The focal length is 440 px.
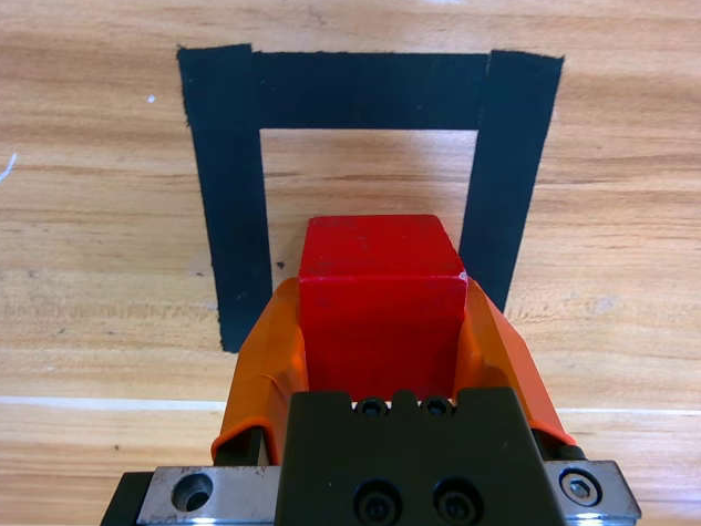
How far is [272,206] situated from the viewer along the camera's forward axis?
13.6cm

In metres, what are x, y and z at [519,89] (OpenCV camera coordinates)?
(0.046, -0.048, 0.119)

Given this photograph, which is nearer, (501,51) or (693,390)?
(501,51)

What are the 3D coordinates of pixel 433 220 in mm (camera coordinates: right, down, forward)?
(25, -13, 133)

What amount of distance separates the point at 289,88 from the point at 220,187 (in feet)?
0.120

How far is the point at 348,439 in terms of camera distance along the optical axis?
0.225ft

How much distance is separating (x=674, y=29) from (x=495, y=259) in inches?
3.01

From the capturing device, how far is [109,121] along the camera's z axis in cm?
12.4

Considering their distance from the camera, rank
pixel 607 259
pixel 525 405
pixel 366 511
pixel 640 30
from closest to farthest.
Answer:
pixel 366 511
pixel 525 405
pixel 640 30
pixel 607 259

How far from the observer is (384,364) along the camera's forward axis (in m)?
0.115

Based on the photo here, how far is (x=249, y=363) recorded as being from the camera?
101mm

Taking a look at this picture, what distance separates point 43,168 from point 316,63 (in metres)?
0.089

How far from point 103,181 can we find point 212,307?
0.054 meters

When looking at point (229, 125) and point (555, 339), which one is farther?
point (555, 339)

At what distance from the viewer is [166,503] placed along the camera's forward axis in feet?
0.236

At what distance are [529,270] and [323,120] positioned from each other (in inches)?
3.30

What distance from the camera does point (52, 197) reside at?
135 millimetres

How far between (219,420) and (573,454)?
0.144m

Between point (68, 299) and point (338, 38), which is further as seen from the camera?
point (68, 299)

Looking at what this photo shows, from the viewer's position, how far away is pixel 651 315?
15.6cm

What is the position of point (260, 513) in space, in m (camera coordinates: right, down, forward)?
(-0.014, 0.040, 0.069)

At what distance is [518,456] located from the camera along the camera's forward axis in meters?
0.065

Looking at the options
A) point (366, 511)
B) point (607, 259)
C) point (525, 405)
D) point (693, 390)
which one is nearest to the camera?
point (366, 511)
